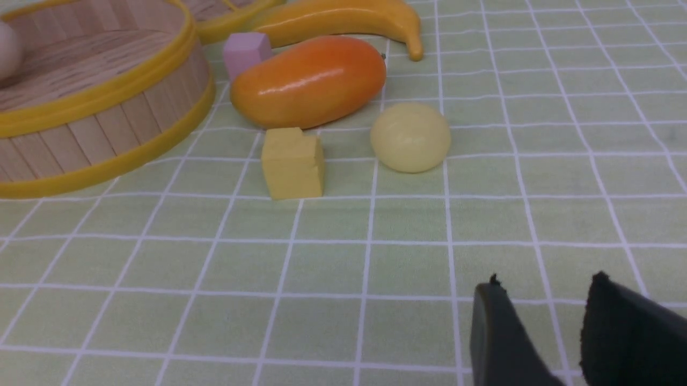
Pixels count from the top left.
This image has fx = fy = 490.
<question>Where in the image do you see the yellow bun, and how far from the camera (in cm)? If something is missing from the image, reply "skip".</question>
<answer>(410, 137), 32.0 centimeters</answer>
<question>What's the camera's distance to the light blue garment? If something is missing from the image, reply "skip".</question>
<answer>skip</answer>
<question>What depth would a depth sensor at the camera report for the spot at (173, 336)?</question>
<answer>26.1 centimeters.</answer>
